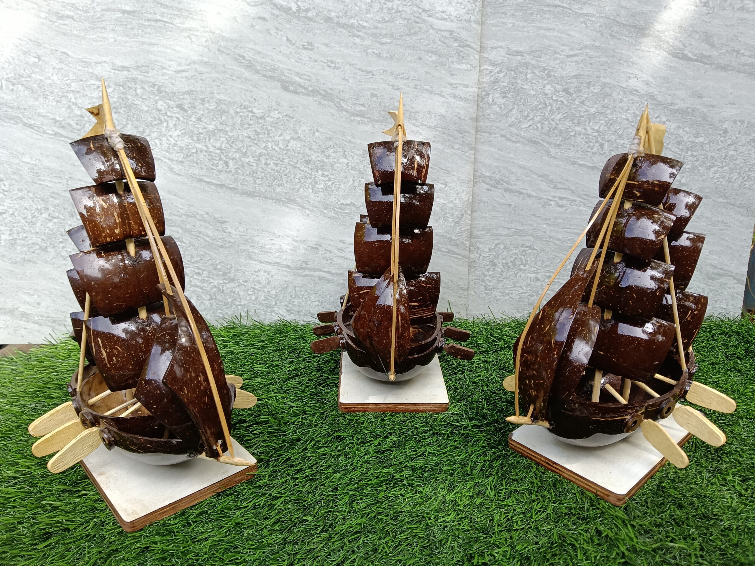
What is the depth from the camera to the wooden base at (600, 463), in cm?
55.9
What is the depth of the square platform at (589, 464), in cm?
55.9
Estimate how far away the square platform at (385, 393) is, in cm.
68.2
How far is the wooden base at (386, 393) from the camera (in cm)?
68.2
